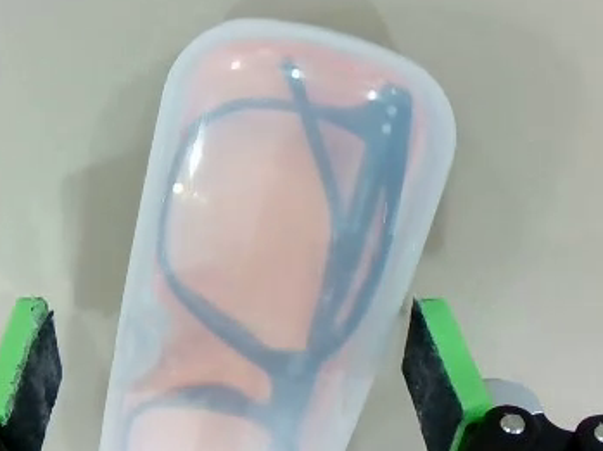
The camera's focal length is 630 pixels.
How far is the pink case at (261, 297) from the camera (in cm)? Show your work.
Real span ≈ 6.9 cm
Endpoints: (128, 270), (392, 325)
Span in pixels = √((392 - 128)² + (325 - 270)²) = 270 px
Depth = focal length · real span / span in pixels = 630 · 6.9 / 270 = 16.1 cm
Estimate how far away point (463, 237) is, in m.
0.16
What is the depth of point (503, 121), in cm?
14.9
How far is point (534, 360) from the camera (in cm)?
16.9
